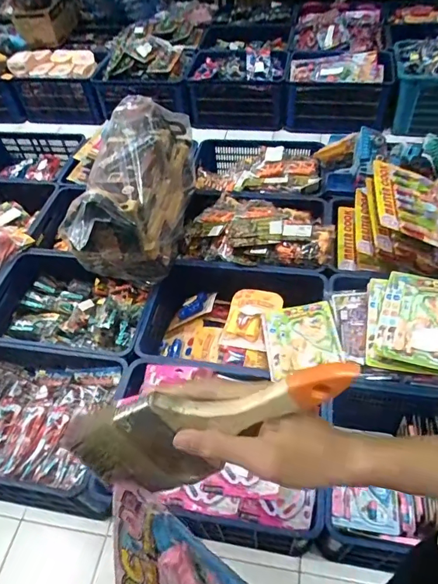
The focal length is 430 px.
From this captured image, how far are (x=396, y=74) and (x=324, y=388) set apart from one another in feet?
8.896

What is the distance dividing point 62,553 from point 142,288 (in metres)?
0.956

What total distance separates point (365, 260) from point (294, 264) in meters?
0.263

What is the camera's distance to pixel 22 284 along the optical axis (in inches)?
68.88

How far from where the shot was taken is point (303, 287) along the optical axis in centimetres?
158.8

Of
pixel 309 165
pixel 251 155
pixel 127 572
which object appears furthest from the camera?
pixel 251 155

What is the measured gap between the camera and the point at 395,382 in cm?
126.7

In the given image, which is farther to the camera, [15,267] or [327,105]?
[327,105]

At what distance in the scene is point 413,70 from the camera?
240.0cm

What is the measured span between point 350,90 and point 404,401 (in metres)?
1.991

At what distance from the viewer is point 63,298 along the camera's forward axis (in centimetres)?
177.8

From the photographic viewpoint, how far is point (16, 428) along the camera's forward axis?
1382 mm

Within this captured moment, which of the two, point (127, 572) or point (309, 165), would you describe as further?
point (309, 165)

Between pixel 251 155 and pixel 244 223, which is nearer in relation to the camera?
pixel 244 223

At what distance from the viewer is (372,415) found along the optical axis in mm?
1340

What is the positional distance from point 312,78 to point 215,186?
1062 millimetres

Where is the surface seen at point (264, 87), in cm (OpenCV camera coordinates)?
(28.4, -126.6, 264.8)

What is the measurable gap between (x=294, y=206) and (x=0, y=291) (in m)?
1.266

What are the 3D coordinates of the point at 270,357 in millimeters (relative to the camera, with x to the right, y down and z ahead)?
(169, 215, 1412)

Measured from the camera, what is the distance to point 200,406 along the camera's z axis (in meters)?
0.311

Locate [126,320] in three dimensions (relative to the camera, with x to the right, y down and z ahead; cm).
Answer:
(-34.2, 10.5, 157.9)

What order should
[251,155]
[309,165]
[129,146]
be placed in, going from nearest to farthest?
1. [129,146]
2. [309,165]
3. [251,155]

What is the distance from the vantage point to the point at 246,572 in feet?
4.221
